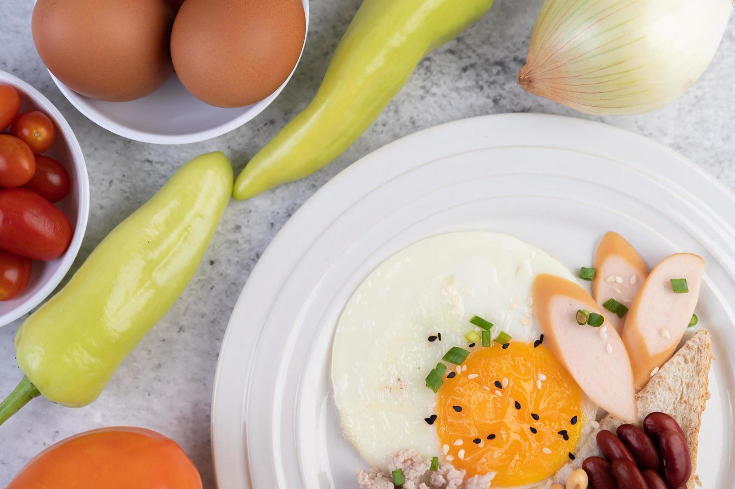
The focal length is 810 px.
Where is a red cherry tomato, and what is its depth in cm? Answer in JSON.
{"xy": [49, 179], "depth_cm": 24.0}
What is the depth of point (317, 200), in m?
0.254
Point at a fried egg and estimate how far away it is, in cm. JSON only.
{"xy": [472, 392], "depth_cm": 25.4}
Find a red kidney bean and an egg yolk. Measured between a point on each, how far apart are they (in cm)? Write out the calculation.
Red kidney bean: at (675, 457), depth ≈ 24.3 cm
Egg yolk: at (509, 414), depth ≈ 25.3 cm
Offset in the image plane ≈ 5.0 cm
Depth offset = 25.3 − 24.3 = 1.0 cm
Total distance = √(offset in the image plane² + depth offset²) = √(5.0² + 1.0²) = 5.1 cm
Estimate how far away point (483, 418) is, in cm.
25.3
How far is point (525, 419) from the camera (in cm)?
25.4
